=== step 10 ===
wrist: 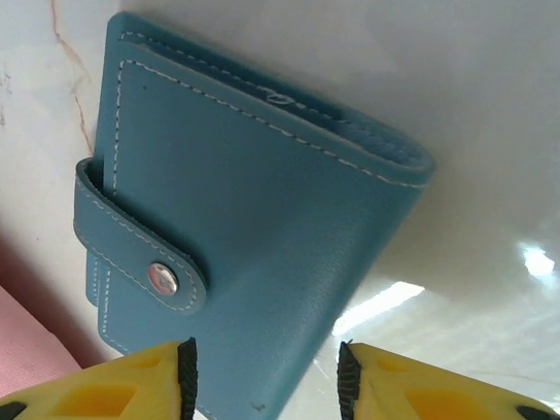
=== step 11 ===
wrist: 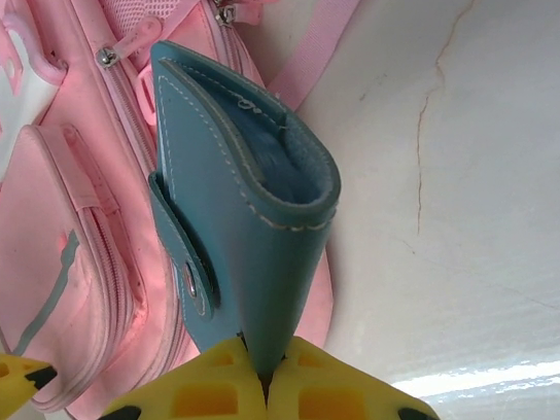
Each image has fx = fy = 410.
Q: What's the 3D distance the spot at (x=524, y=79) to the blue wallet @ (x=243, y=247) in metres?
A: 0.171 m.
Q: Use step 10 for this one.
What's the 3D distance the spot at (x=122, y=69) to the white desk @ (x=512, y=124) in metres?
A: 0.079 m.
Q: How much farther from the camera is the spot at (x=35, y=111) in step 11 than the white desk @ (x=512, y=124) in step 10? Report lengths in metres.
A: 0.176 m.
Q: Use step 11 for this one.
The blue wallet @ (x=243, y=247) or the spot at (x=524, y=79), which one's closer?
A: The blue wallet @ (x=243, y=247).
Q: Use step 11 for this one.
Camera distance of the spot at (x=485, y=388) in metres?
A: 0.214 m.
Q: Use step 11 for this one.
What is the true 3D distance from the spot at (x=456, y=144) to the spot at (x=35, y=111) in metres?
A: 0.253 m.
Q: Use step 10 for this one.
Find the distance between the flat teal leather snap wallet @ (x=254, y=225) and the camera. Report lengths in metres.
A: 0.088 m.
